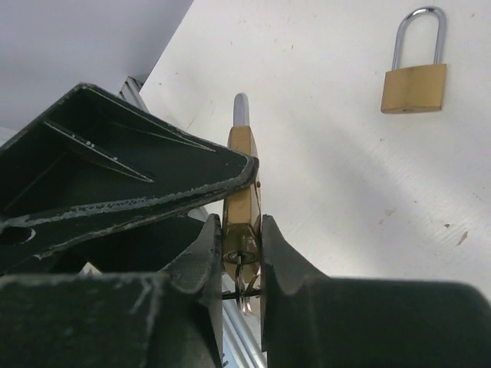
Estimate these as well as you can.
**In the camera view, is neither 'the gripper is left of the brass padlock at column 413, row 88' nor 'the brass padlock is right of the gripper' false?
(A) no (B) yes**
(B)

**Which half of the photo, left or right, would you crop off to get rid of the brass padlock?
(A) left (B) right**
(B)

